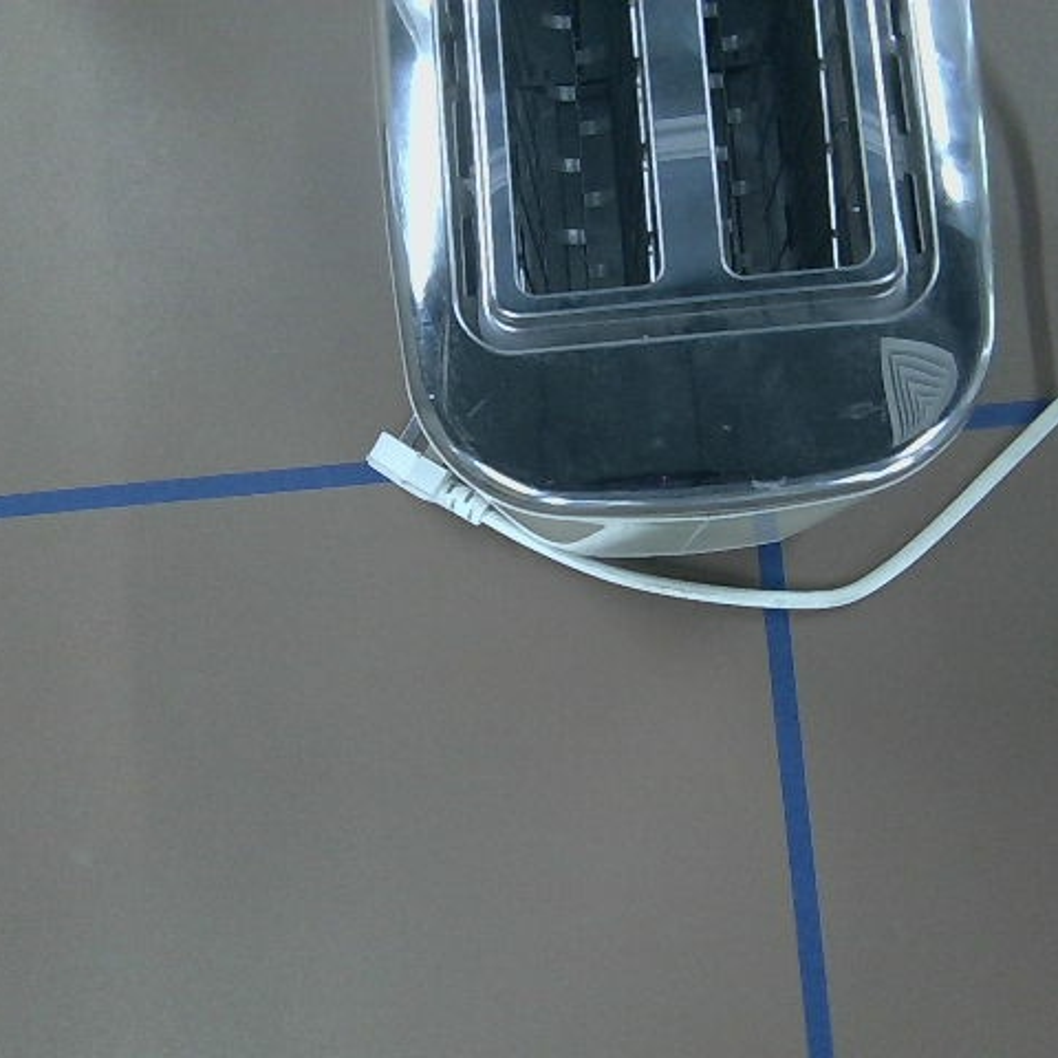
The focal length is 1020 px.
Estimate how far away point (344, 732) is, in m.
0.434
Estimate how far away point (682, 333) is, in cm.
25.3
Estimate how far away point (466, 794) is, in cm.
42.8
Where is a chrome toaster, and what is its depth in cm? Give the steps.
Pixel: (684, 245)
Edge pixels: (393, 281), (992, 281)
Size in pixels = 992 − 393 = 599 px
Actual size ≈ 14.9 cm
Depth = focal length × actual size / size in pixels = 1020 × 14.9 / 599 = 25.4 cm
